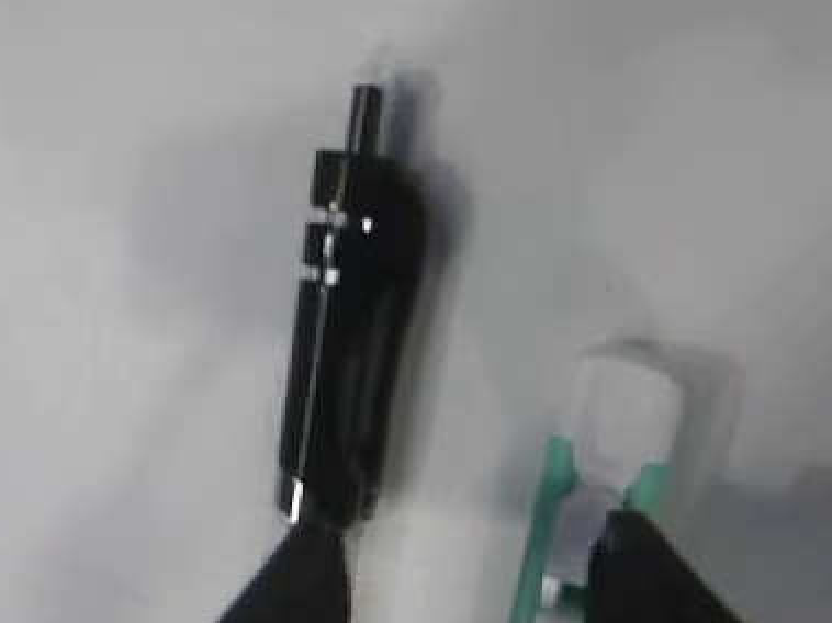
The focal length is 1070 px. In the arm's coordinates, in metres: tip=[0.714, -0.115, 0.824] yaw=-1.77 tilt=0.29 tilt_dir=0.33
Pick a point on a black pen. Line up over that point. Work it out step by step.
Black pen: pixel (345, 365)
Going straight down, the gripper lands at: (484, 474)
Offset right in the picture ~ -0.017 m
Offset up in the picture ~ 0.016 m
Picture right, in the arm's axes = (cos(yaw), sin(yaw)) = (cos(-1.77), sin(-1.77)) = (-0.198, -0.980)
Picture up, in the arm's axes = (-sin(yaw), cos(yaw)) = (0.980, -0.198)
Move = offset right * picture right + offset up * picture up = -0.017 * (-0.198, -0.980) + 0.016 * (0.980, -0.198) = (0.019, 0.013) m
Goal = tip + move = (0.714, -0.115) + (0.019, 0.013) = (0.733, -0.102) m
Length of the move = sqrt(0.019**2 + 0.013**2) = 0.023 m
Already lined up (within 0.02 m)? 0.023 >= 0.02, so no
